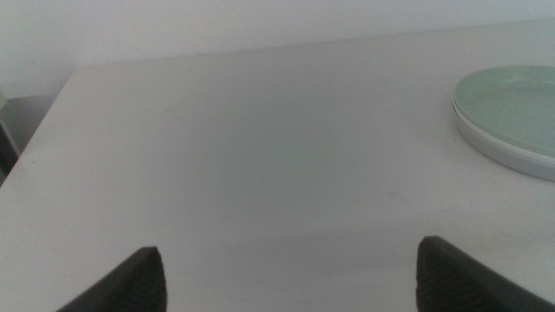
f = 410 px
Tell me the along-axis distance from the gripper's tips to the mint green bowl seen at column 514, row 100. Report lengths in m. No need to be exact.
0.33 metres
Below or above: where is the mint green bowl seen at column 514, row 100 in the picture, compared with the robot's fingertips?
above
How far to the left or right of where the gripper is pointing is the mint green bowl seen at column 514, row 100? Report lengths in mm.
right by 242 millimetres
